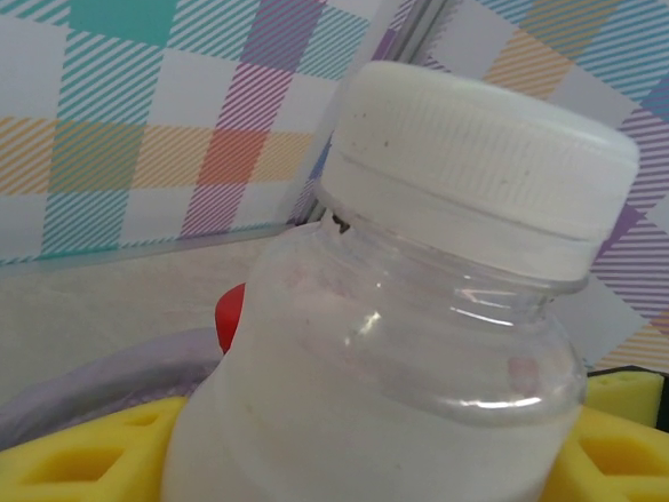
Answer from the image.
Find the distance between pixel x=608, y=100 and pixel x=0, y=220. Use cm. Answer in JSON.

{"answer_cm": 67}

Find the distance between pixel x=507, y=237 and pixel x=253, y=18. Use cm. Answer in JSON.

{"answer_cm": 49}

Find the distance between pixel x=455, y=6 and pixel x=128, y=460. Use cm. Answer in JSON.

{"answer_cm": 67}

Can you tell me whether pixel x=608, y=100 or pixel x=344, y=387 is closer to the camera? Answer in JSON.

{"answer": "pixel x=344, y=387"}

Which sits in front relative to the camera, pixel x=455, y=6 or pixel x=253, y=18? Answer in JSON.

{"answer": "pixel x=253, y=18"}

